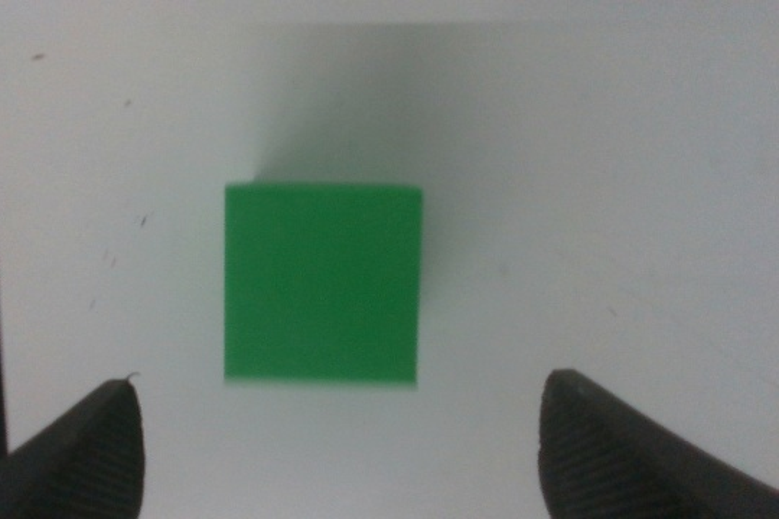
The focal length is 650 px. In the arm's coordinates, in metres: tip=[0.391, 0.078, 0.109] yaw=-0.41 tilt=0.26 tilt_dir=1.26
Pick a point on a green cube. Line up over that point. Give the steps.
Green cube: at (322, 238)
Where the gripper would land: (343, 357)
Gap right in the picture ≈ -0.004 m
Gap up in the picture ≈ 0.029 m
Picture right, in the arm's axes = (cos(yaw), sin(yaw)) = (cos(-0.41), sin(-0.41)) = (0.917, -0.399)
Picture up, in the arm's axes = (-sin(yaw), cos(yaw)) = (0.399, 0.917)
Move = gap right × picture right + gap up × picture up = -0.004 × (0.917, -0.399) + 0.029 × (0.399, 0.917) = (0.008, 0.028) m
New position = tip + move = (0.391, 0.078) + (0.008, 0.028) = (0.399, 0.106) m
Distance to move = √(0.008² + 0.028²) = 0.029 m
Lined up before moving (within 0.02 m)? 0.029 ≥ 0.02, so no
